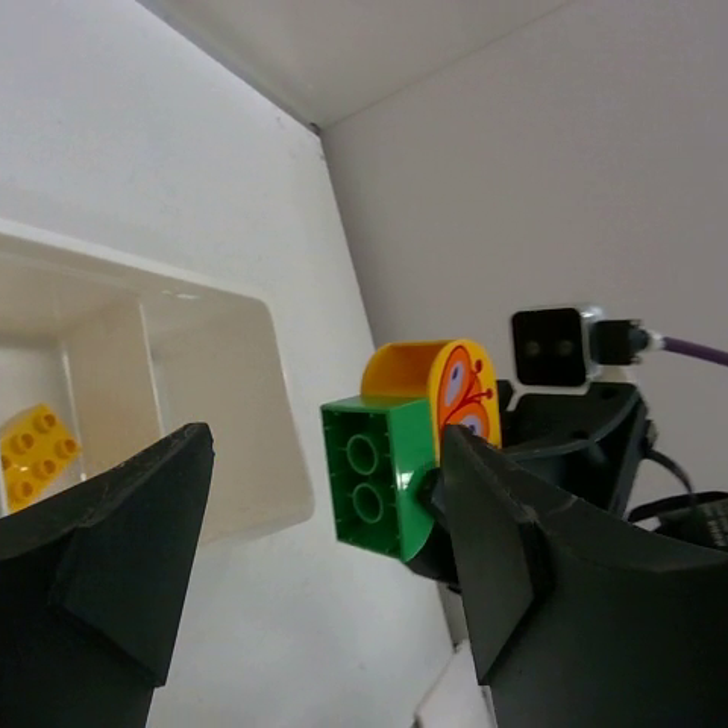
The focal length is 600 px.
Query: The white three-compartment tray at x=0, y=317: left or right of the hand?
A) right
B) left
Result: B) left
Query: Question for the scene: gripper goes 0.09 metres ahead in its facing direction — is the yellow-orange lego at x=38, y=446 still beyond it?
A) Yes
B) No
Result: B) No
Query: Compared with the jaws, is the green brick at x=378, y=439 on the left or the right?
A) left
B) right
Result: B) right
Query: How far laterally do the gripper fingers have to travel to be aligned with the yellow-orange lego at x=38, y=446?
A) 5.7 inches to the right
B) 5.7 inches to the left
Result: B) 5.7 inches to the left
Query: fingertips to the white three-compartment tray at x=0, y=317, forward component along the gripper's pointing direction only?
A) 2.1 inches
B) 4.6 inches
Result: B) 4.6 inches
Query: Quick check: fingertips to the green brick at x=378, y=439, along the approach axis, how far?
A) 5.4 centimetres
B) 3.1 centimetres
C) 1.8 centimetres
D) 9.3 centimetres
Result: C) 1.8 centimetres
